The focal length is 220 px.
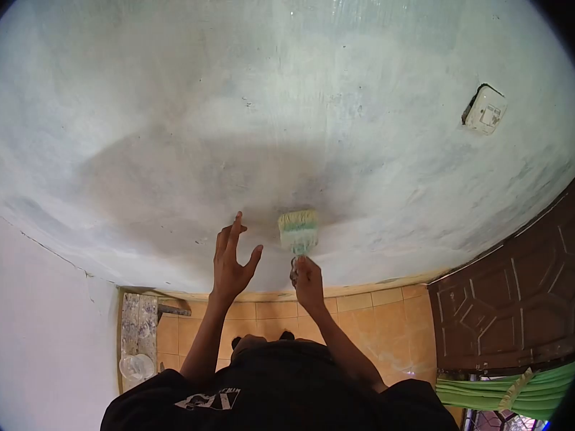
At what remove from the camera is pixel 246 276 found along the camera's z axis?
0.414m

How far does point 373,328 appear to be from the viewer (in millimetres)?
1440

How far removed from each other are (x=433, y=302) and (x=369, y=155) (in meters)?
1.809

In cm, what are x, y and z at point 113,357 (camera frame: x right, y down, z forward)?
(-102.6, 84.8, 80.2)

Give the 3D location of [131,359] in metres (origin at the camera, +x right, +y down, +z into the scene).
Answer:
(-0.821, 0.766, 0.768)

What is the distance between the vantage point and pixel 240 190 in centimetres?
36.8

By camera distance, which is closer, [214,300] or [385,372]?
[214,300]

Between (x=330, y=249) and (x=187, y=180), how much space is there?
17.53 inches

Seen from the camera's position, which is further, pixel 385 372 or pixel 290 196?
pixel 385 372

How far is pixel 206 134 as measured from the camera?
250mm

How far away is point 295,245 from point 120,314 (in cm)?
136.5

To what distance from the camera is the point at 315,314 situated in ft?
1.382

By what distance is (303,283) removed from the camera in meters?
0.425

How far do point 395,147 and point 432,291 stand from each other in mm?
1776

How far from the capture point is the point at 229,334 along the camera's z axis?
53.39 inches

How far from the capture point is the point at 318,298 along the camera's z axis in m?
0.432

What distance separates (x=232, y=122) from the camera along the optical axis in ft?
0.786

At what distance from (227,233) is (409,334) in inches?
67.90

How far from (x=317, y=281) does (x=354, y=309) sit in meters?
1.278

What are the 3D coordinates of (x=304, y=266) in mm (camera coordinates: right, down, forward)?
(33, 100, 428)
